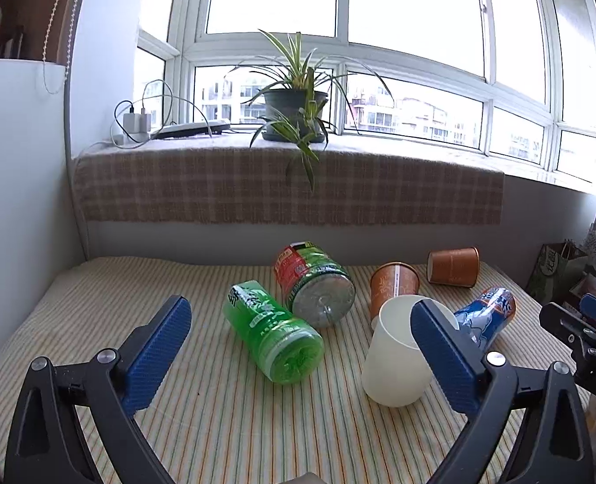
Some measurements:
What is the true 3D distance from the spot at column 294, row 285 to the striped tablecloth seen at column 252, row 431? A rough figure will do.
About 16 cm
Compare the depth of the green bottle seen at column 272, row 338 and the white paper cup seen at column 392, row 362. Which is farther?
The green bottle
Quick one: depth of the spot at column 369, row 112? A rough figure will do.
About 115 cm
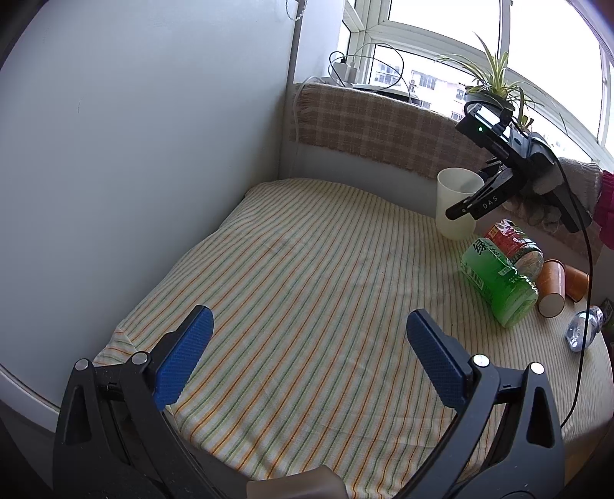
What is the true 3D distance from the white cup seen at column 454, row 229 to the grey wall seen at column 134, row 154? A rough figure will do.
About 40 cm
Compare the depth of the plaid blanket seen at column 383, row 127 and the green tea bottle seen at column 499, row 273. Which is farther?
The plaid blanket
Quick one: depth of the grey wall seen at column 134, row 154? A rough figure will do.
About 16 cm
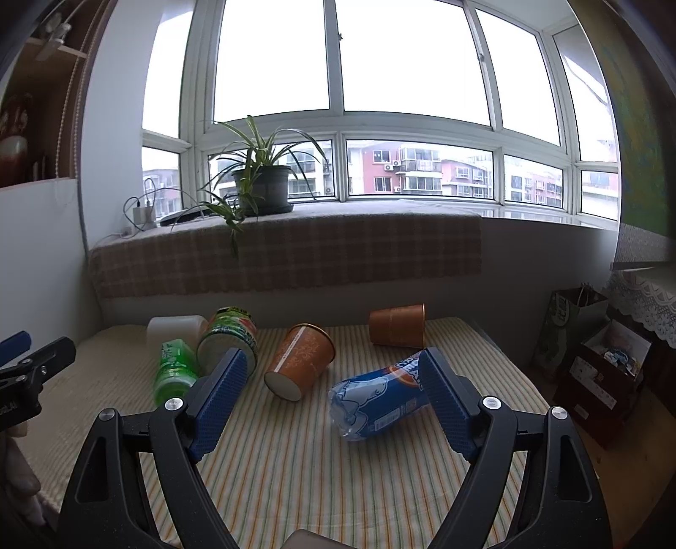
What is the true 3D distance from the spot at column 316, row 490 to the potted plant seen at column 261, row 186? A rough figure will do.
About 57 cm
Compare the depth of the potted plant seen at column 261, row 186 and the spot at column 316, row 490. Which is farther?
The potted plant seen at column 261, row 186
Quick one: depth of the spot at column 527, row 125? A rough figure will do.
About 105 cm
